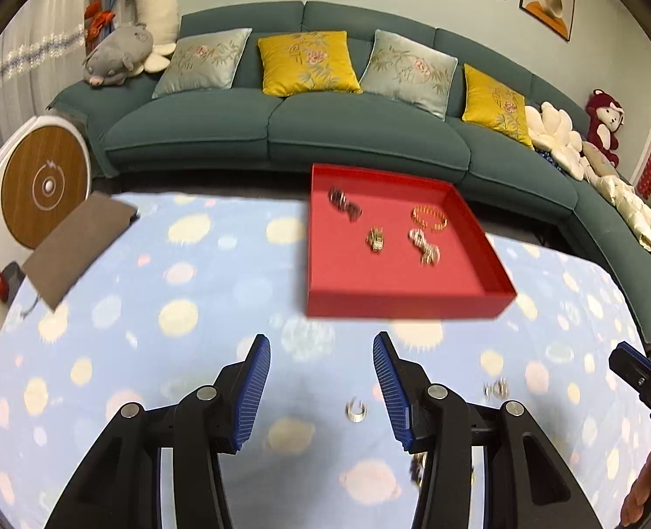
In terms of distance to the camera, between the spot at (x=288, y=148) and the spot at (x=524, y=429) the larger belongs to the spot at (x=288, y=148).
In terms of distance to the camera, between the spot at (x=160, y=423) and the spot at (x=257, y=78) the larger belongs to the spot at (x=257, y=78).
In terms of distance to the camera, between the spot at (x=249, y=93) and the spot at (x=169, y=435) the larger belongs to the spot at (x=249, y=93).
From the viewpoint of this photo, the spot at (x=237, y=405) is 70 millimetres away.
Taking depth into account, the spot at (x=524, y=429) and the spot at (x=288, y=148) are 877 millimetres apart.
